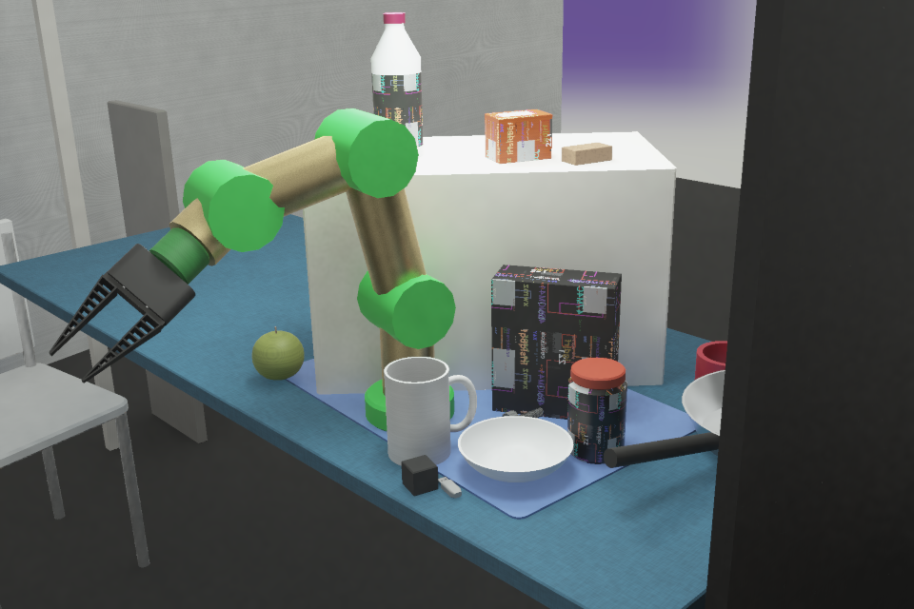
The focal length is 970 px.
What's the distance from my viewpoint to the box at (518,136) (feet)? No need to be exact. That's 4 feet.
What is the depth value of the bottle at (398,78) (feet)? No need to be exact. Depth: 4 feet.
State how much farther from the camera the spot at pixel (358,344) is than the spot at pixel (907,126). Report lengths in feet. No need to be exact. Roughly 2 feet.
